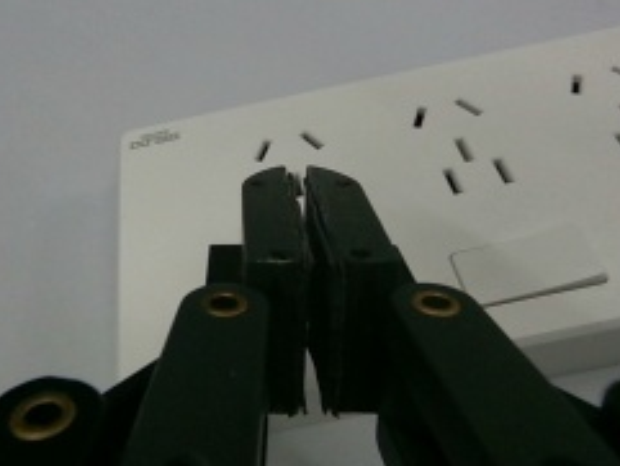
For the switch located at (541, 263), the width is 1.3 cm.
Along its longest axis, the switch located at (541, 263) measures 2.8 cm.
